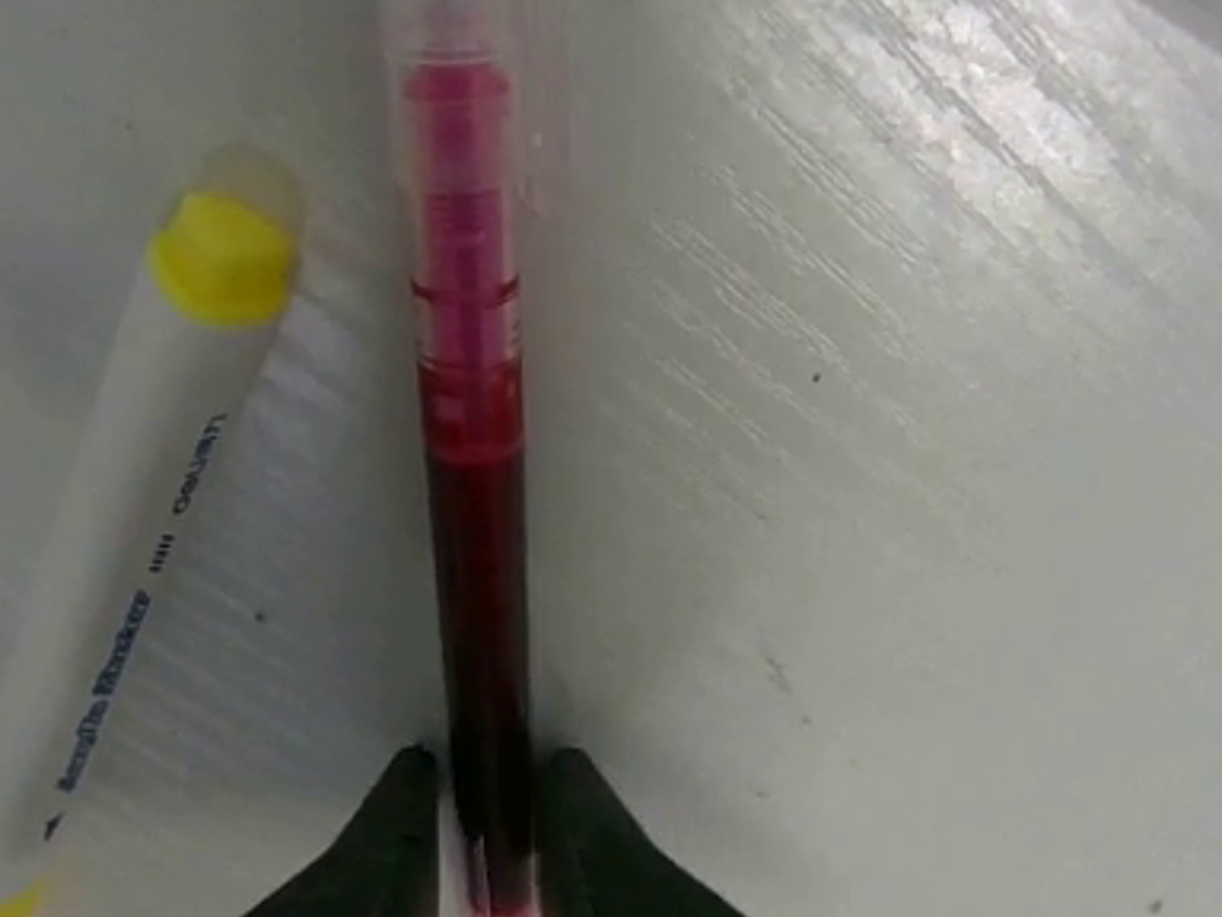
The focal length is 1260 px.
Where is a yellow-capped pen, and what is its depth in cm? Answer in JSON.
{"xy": [211, 294], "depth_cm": 11.1}
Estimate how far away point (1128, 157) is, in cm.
10.6
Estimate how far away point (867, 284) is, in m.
0.114
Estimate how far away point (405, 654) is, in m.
0.140
